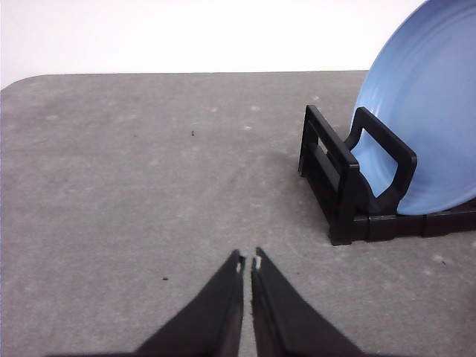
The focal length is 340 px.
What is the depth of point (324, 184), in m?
0.318
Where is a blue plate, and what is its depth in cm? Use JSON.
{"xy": [419, 88], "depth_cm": 33.3}
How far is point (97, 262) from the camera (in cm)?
27.0
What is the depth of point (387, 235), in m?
0.290
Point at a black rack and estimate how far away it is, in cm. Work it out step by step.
Pixel: (359, 216)
Edges: (381, 123), (392, 238)
Apparent size = sqrt((392 - 381)^2 + (238 - 123)^2) = 116 px
Physical size: about 10.1 cm
Distance from the camera = focal length * physical size / apparent size = 340 * 10.1 / 116 = 29.6 cm
